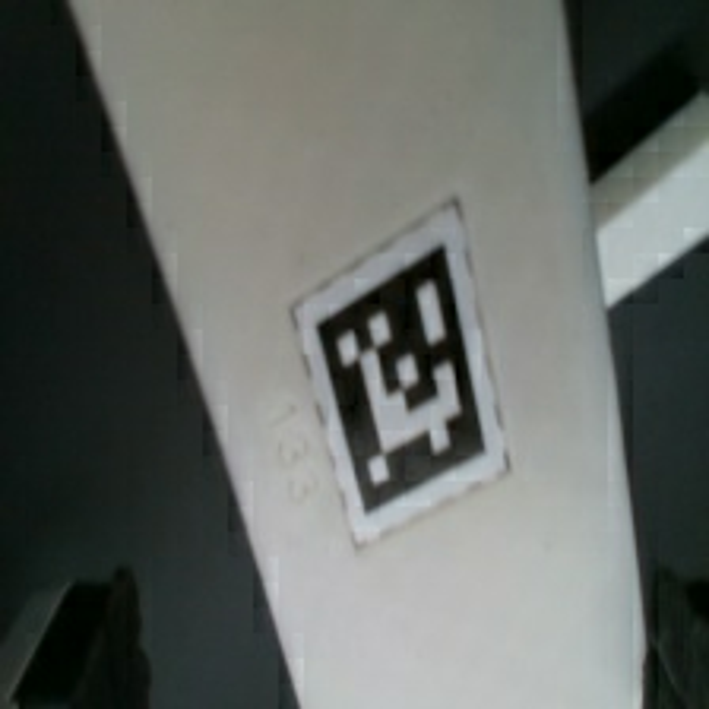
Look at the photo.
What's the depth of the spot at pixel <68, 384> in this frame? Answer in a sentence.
The camera is separated from the spot at pixel <68, 384> by 29.0 cm.
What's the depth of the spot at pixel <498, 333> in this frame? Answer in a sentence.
The camera is separated from the spot at pixel <498, 333> by 6.9 cm.
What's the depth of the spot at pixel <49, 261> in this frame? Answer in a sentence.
The camera is separated from the spot at pixel <49, 261> by 27.3 cm.
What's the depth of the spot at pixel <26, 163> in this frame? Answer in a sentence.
The camera is separated from the spot at pixel <26, 163> by 26.1 cm.
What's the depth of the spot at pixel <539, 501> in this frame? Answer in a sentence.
The camera is separated from the spot at pixel <539, 501> by 7.3 cm.
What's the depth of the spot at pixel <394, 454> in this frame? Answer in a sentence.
The camera is separated from the spot at pixel <394, 454> by 7.4 cm.
